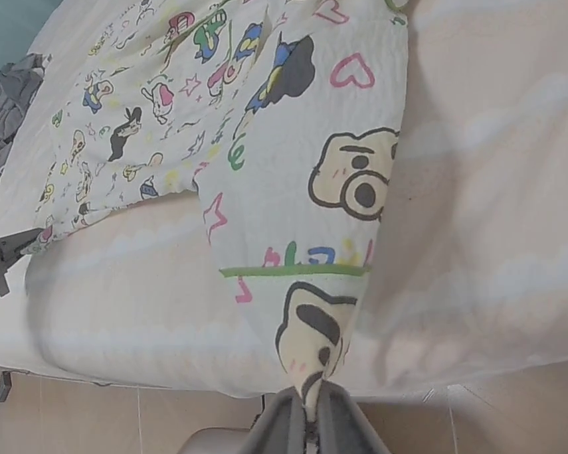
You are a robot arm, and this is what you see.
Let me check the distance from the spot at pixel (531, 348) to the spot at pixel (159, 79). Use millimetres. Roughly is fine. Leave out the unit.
359
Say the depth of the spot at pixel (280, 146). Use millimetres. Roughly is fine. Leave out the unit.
128
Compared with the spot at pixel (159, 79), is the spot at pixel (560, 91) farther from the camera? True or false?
false
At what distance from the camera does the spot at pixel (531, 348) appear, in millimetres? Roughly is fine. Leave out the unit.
128
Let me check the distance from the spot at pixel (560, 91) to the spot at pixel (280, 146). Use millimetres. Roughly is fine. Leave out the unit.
134
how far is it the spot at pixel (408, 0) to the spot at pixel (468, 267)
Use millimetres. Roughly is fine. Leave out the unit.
153
